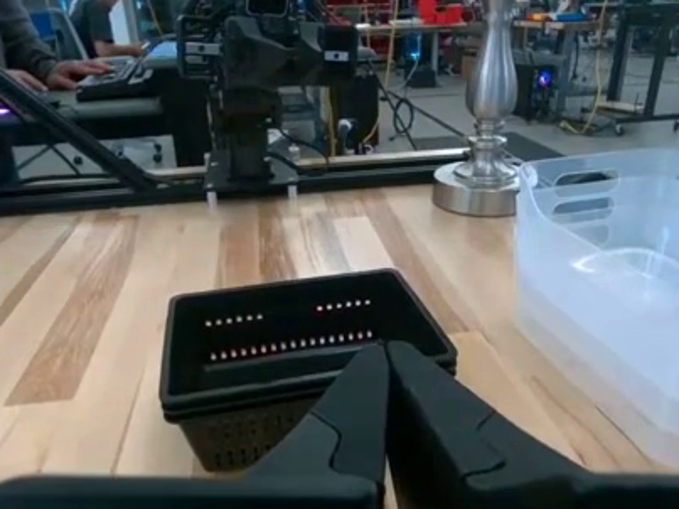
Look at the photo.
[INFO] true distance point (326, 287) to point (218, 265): 8.2 in
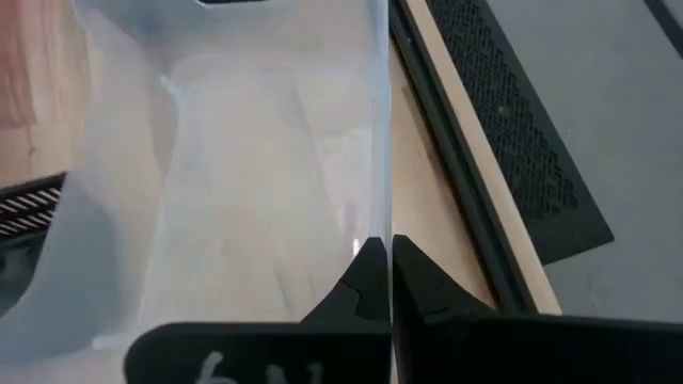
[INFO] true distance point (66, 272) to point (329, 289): 7.7 in
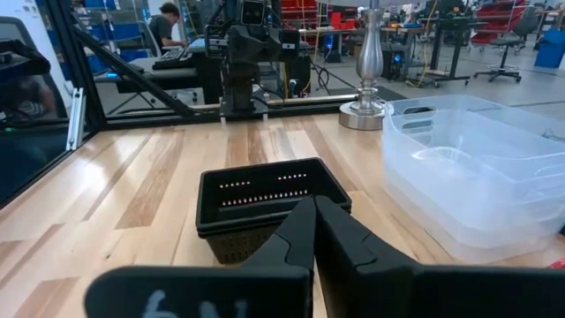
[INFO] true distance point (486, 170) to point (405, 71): 182.6 in
